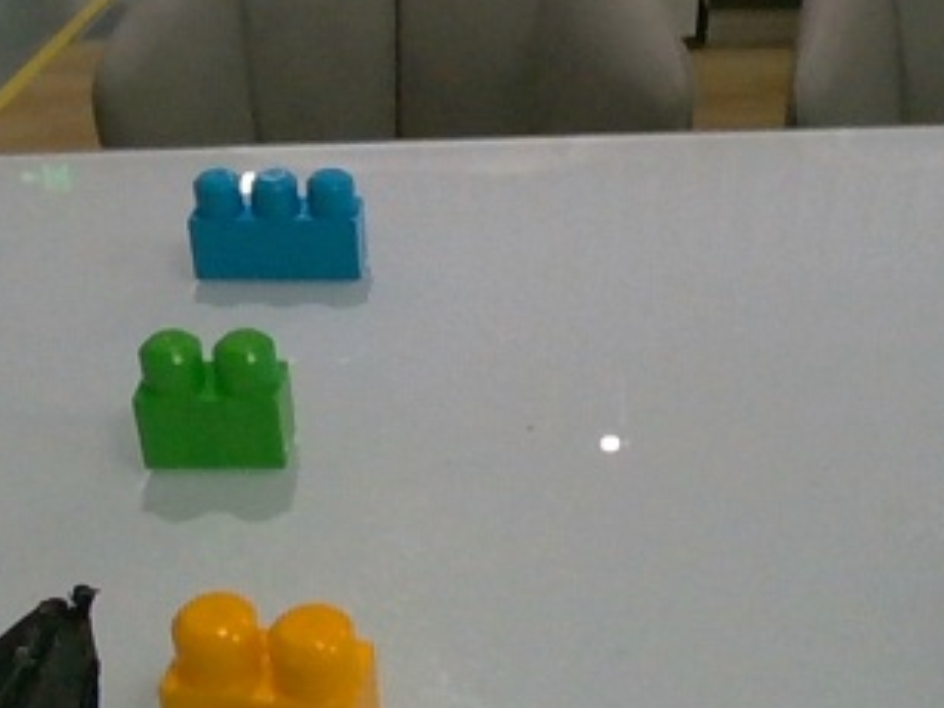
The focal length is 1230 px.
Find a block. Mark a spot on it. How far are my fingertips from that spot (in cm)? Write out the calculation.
Where the fingertips would meet: pixel (554, 579), depth ~ 10.2 cm
Block: pixel (274, 703), depth ~ 38.2 cm
Forward = object depth - fingertip depth = 38.2 - 10.2 = 28.0 cm
Right of the fingertips ~ -6.3 cm
Down from the fingertips ~ 9.8 cm
Distance = sqrt(forward**2 + right**2 + down**2) = sqrt(28.0**2 + (-6.3)**2 + 9.8**2) = 30.3 cm
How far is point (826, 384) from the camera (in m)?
0.607
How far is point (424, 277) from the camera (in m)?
0.715
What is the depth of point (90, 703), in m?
0.100
